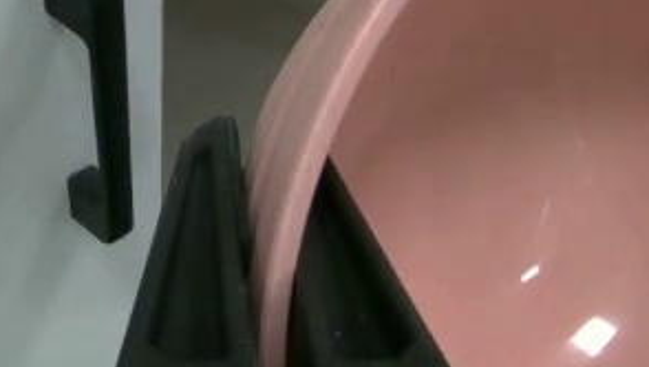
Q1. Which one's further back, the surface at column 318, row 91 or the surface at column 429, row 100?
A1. the surface at column 429, row 100

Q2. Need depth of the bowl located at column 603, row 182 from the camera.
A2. 16.9 cm

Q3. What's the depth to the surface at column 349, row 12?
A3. 9.4 cm

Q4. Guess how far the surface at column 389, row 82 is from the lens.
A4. 13.7 cm

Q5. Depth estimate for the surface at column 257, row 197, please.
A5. 9.5 cm

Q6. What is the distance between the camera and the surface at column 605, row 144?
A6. 16.7 cm

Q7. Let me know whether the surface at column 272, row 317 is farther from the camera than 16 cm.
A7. no

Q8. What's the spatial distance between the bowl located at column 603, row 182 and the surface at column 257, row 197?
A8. 10.1 cm

